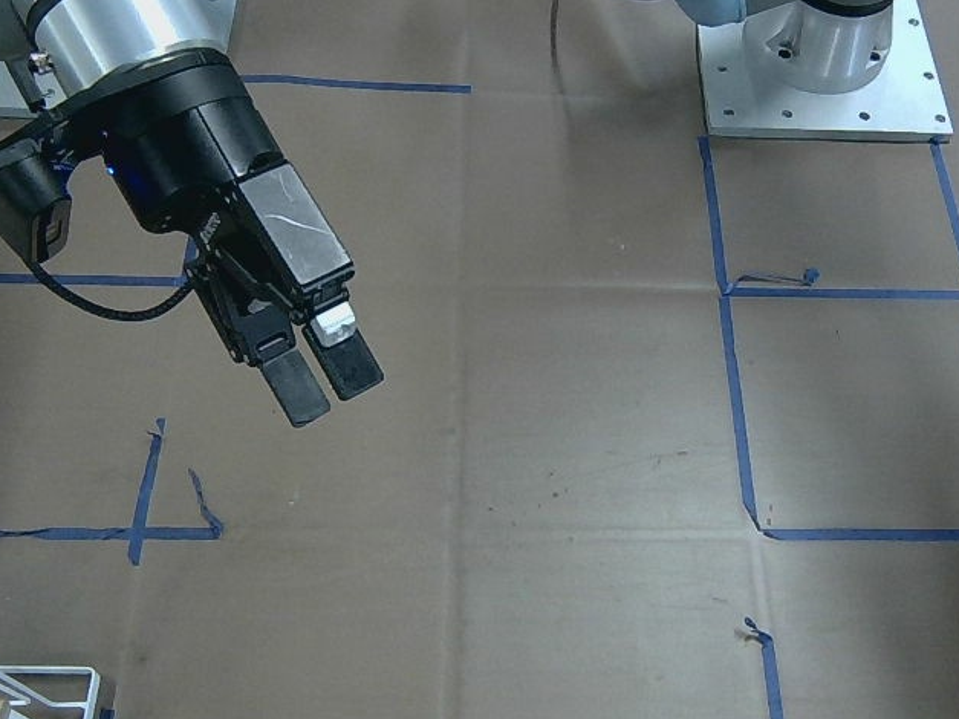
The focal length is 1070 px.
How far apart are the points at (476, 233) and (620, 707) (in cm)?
44.9
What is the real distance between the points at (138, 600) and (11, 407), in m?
0.215
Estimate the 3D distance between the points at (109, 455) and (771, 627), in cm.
55.0
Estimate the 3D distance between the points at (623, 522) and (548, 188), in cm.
35.0
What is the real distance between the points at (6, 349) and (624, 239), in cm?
55.5
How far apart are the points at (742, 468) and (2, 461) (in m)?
0.608
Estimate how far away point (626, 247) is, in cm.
100.4
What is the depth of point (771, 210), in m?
1.037
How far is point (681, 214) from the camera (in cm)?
102.9
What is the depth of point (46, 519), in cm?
84.1
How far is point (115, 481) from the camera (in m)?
0.862
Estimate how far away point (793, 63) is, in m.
1.089
